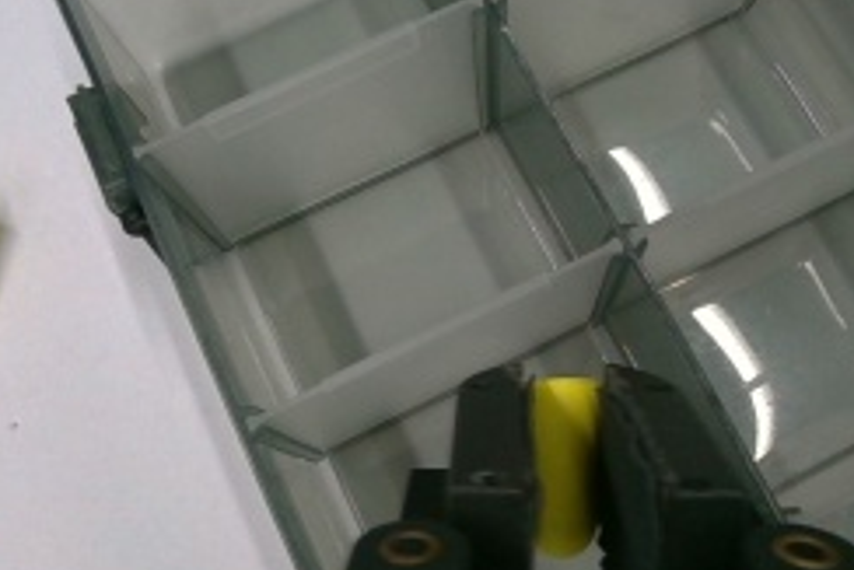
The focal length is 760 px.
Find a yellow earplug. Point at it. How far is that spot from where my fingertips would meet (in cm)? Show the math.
Where the fingertips would meet: at (545, 414), depth: about 11.2 cm
Yellow earplug: at (561, 470), depth: about 9.3 cm
Forward = object depth - fingertip depth = 9.3 - 11.2 = -1.9 cm
Right of the fingertips: about 0.1 cm
Down from the fingertips: about 0.6 cm
Straight-line distance = sqrt(forward^2 + right^2 + down^2) = sqrt((-1.9)^2 + 0.1^2 + 0.6^2) = 2.0 cm
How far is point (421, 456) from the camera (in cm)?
15.0
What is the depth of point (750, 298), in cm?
15.5
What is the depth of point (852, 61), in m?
0.163
